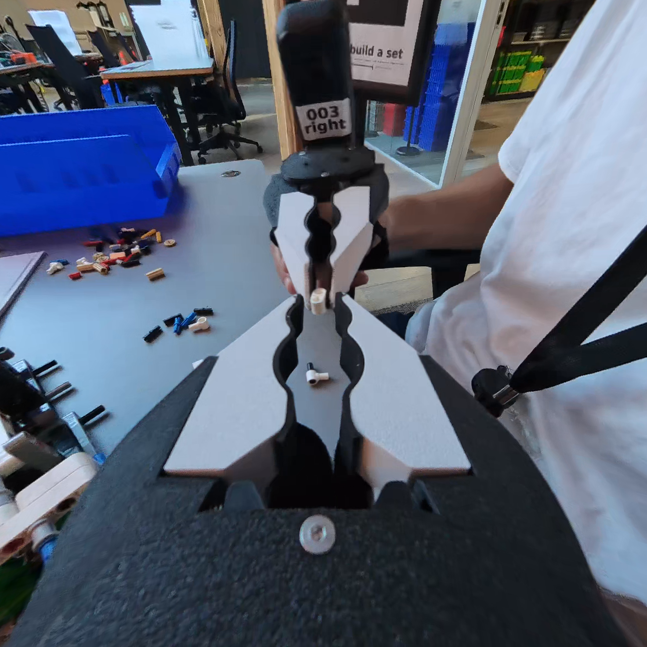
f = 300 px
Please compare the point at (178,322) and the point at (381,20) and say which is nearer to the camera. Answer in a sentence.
The point at (178,322) is closer to the camera.
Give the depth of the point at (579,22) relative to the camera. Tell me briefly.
Roughly 167.4 inches from the viewpoint.
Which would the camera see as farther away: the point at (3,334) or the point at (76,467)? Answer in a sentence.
The point at (3,334) is further away.
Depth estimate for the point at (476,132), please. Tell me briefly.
134.9 inches or so.
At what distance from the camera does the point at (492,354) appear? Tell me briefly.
Roughly 10.4 inches from the viewpoint.
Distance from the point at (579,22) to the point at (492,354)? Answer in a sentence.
The distance is about 266.7 inches.
